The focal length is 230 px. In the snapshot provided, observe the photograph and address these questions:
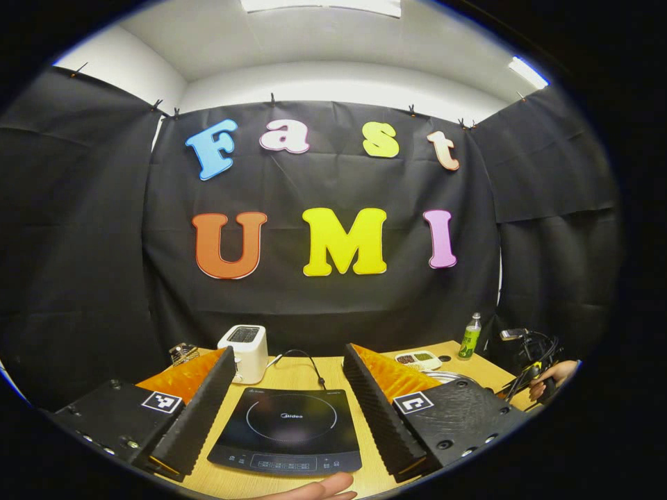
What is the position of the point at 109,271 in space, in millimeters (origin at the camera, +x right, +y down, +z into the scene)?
(-861, 92, 527)

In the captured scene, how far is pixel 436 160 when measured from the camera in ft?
3.543

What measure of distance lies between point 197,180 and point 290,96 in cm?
76.6

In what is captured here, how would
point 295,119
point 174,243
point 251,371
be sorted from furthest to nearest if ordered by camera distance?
1. point 295,119
2. point 174,243
3. point 251,371

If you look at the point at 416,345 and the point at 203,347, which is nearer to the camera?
the point at 203,347

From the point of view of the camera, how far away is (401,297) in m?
0.981

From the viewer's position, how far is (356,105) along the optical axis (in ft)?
3.362

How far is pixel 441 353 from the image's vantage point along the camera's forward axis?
2.398 feet

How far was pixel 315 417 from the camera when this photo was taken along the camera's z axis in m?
0.373

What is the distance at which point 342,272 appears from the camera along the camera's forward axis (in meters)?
0.955

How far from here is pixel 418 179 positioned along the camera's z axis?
1.051 metres

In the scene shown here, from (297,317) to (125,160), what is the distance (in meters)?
1.126

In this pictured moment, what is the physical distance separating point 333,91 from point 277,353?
5.351ft

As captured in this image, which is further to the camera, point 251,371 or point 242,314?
point 242,314

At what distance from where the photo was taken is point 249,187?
2.942 feet

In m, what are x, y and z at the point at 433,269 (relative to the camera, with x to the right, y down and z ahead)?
(0.504, 0.104, 1.033)

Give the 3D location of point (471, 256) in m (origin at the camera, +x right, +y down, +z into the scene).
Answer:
(0.788, 0.037, 1.085)

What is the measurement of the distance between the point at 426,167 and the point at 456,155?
1.031 feet

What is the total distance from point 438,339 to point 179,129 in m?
1.900

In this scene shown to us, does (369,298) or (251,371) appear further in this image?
(369,298)

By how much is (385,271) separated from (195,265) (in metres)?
0.845

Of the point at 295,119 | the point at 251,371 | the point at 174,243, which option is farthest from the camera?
the point at 295,119

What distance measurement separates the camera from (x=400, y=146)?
1061 mm
